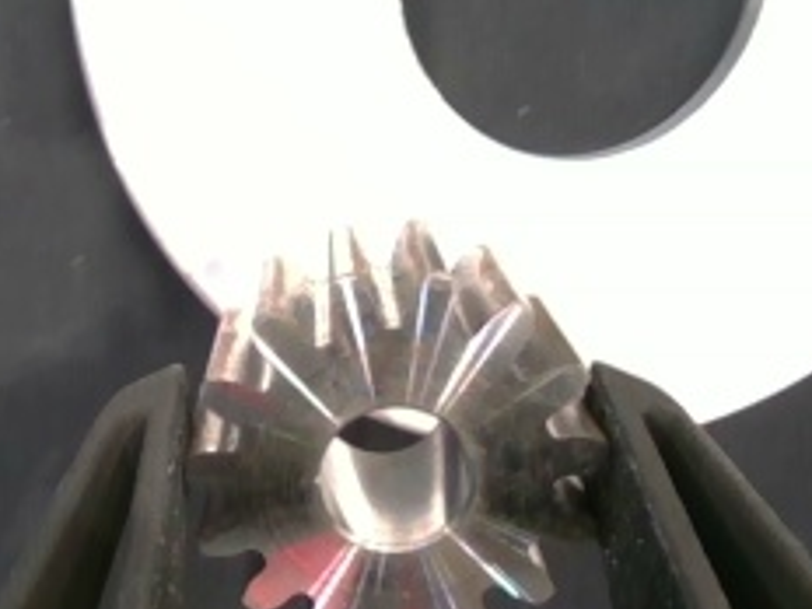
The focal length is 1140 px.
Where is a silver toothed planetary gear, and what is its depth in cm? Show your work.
Pixel: (397, 439)
Edge pixels: (208, 382), (569, 505)
Apparent size = sqrt((569 - 208)^2 + (505 - 382)^2) = 381 px
True size ≈ 3.8 cm
Distance = focal length * true size / apparent size = 1140 * 3.8 / 381 = 11.4 cm
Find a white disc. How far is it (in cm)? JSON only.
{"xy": [719, 246], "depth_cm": 16.4}
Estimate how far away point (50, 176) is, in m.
0.17
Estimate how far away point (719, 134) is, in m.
0.16
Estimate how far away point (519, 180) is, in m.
0.16
